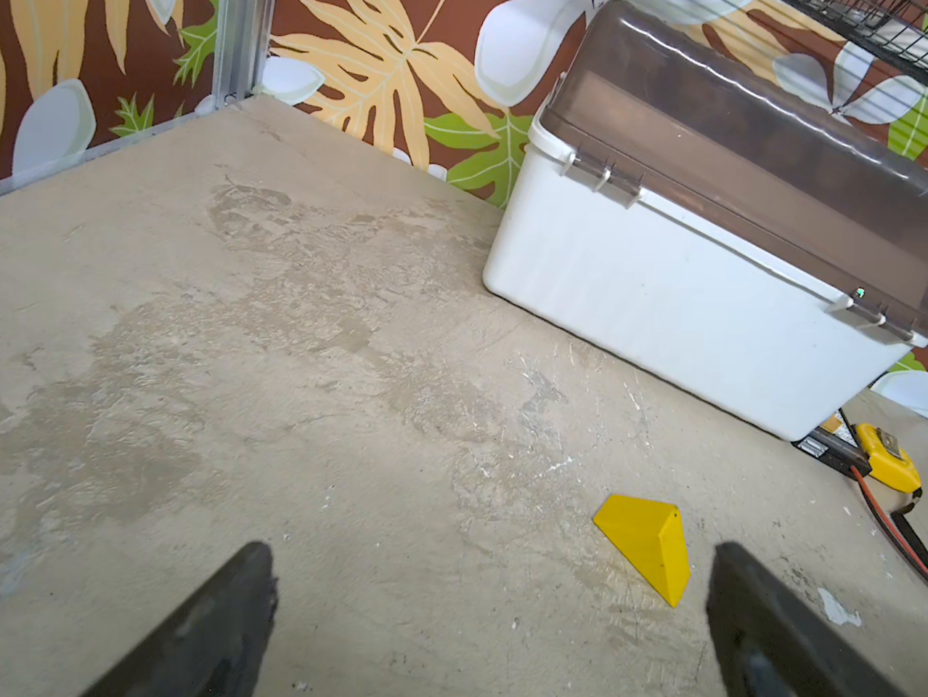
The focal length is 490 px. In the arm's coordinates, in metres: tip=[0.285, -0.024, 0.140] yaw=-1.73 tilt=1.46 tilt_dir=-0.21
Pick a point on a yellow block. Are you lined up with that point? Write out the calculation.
Yellow block: at (642, 526)
Going straight down, the gripper lands: below the image
Gap right in the image ≈ 0.141 m
Gap up in the image ≈ 0.108 m
Image right, in the arm's axes = (cos(yaw), sin(yaw)) = (cos(-1.73), sin(-1.73)) = (-0.159, -0.987)
Image up, in the arm's axes = (-sin(yaw), cos(yaw)) = (0.987, -0.159)
Move = gap right × image right + gap up × image up = 0.141 × (-0.159, -0.987) + 0.108 × (0.987, -0.159) = (0.084, -0.156) m
Target = tip + move = (0.285, -0.024) + (0.084, -0.156) = (0.369, -0.180) m
Length of the move = √(0.084² + (-0.156)²) = 0.177 m
Lined up (within 0.02 m)? 0.177 ≥ 0.02, so no
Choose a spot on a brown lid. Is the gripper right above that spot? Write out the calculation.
Brown lid: at (657, 105)
Going straight down, the gripper lands: below the image
Gap right in the image ≈ 0.098 m
Gap up in the image ≈ 0.280 m
Image right, in the arm's axes = (cos(yaw), sin(yaw)) = (cos(-1.73), sin(-1.73)) = (-0.159, -0.987)
Image up, in the arm's axes = (-sin(yaw), cos(yaw)) = (0.987, -0.159)
Move = gap right × image right + gap up × image up = 0.098 × (-0.159, -0.987) + 0.280 × (0.987, -0.159) = (0.261, -0.141) m
Target = tip + move = (0.285, -0.024) + (0.261, -0.141) = (0.546, -0.165) m
Length of the move = √(0.261² + (-0.141)²) = 0.297 m
Lined up (within 0.02 m)? 0.297 ≥ 0.02, so no
